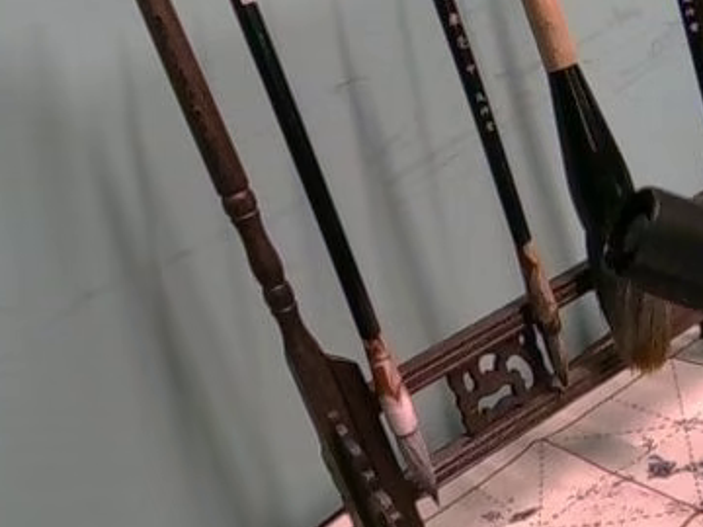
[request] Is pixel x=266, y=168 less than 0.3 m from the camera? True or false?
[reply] False.
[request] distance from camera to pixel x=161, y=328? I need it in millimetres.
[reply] That's 380 mm.
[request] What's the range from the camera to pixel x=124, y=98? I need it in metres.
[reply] About 0.358 m.
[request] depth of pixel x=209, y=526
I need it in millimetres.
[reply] Around 400 mm.
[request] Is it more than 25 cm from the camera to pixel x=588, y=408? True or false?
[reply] True.
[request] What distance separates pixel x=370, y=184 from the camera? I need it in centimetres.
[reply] It's about 42.2 cm away.
